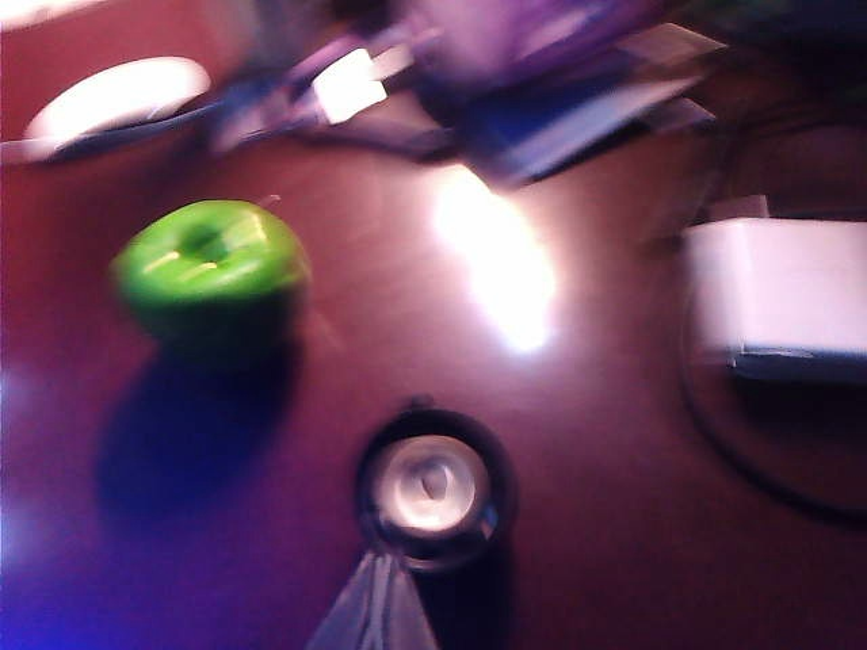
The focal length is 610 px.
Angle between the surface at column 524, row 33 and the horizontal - 40 deg
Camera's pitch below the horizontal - 54 deg
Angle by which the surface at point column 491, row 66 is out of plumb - 3 deg
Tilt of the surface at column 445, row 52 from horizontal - 87 deg
